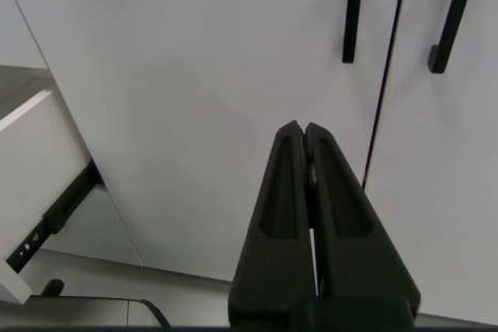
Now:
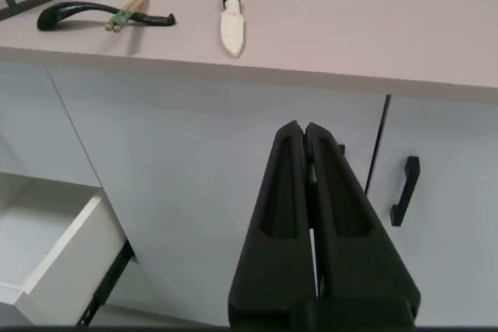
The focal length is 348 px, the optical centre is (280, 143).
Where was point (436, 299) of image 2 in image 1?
[484, 207]
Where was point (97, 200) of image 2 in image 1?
[47, 93]
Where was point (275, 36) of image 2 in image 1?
out of view
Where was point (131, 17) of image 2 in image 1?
out of view
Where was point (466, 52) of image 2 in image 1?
out of view
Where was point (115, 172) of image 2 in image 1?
[60, 34]
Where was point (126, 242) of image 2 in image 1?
[90, 162]
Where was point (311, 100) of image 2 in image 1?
out of view
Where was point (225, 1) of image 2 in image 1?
out of view
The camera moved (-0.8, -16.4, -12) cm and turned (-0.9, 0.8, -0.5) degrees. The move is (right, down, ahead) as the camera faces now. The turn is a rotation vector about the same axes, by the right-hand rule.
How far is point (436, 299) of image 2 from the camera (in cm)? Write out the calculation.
Same point in image 1: (484, 207)
Lens distortion: small
With the camera's turn undone = (484, 207) rotated by (0.9, -0.8, 0.5) degrees = (476, 203)
Shift in y = 203 - 299 = -96 px
Pixels from centre = 203 - 143 = 60 px
Depth = (focal length * move down - pixels from centre * move ahead) / shift = (348 * (-16.4) - 60 * (-12)) / (-96) = (-5707.2 - (-720)) / (-96) = -4987.2 / (-96) = 51.9 cm
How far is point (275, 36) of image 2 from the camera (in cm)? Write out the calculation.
Same point in image 1: out of view, so can't triangulate
Estimated depth ≈ 37.9 cm
